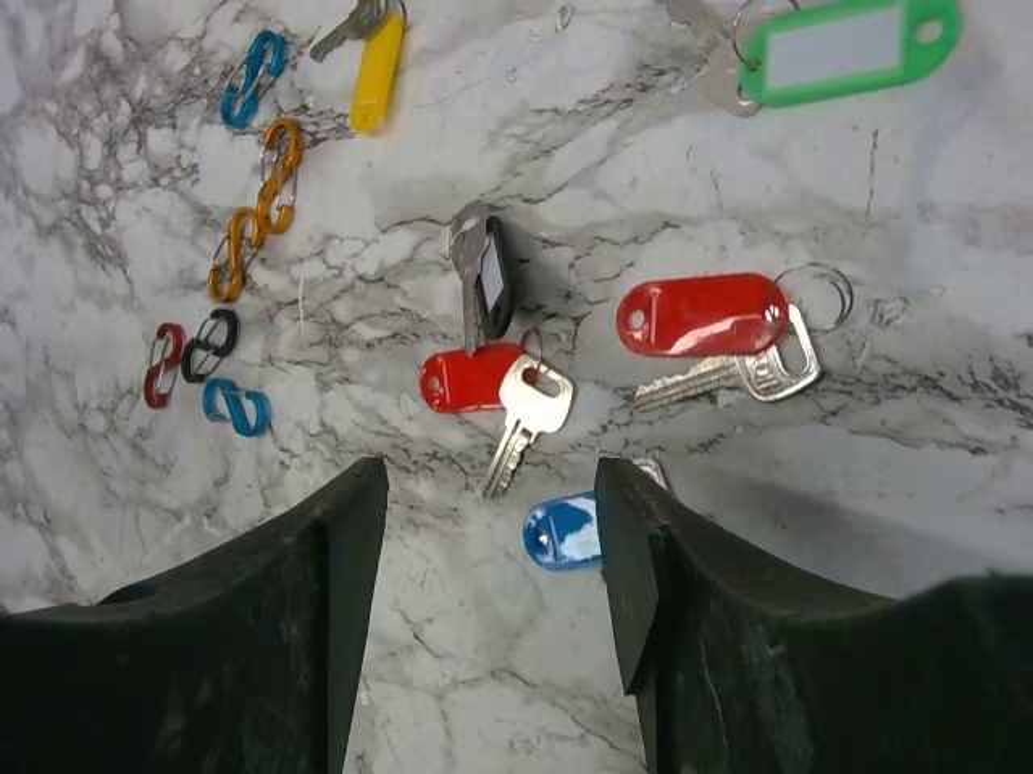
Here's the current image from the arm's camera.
Does the red-tagged key seen at [480, 381] measure wider than 3.9 cm across? True or false?
=> False
Let me know the depth of the blue-tagged key seen at [560, 532]. (in centimeters)
=> 20.0 cm
What's the distance to the red-tagged key seen at [480, 381] from the camera position in centimeters?
=> 21.9 cm
I'd like to know the distance between the black tag seen at [497, 278] and the red-tagged key seen at [480, 381]. (in centimeters)
=> 3.8 cm
